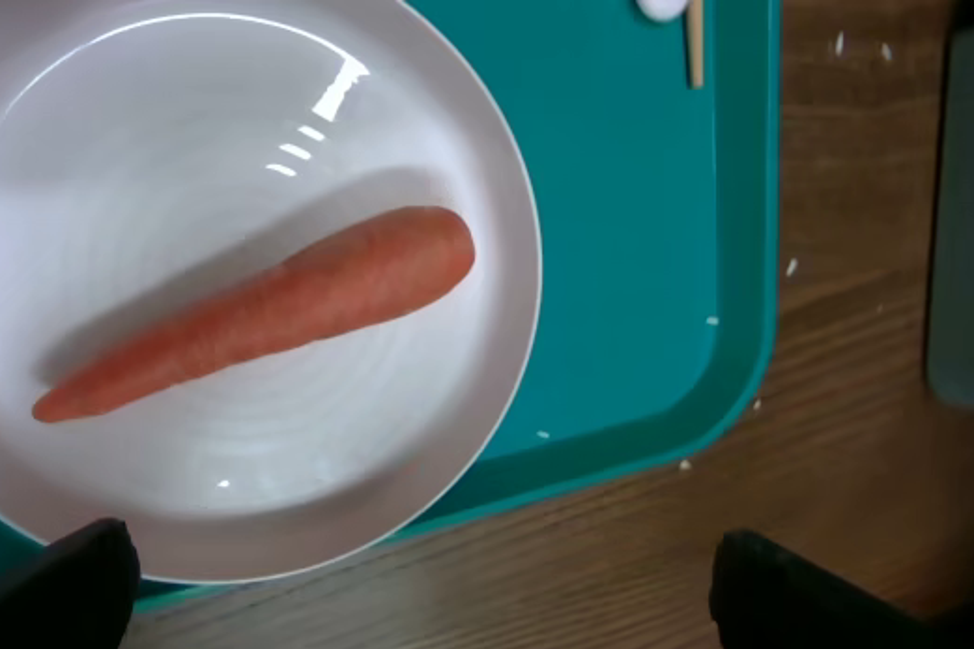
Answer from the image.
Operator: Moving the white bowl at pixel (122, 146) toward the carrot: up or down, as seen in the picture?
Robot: down
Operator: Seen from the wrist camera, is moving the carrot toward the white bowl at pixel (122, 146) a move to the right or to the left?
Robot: left
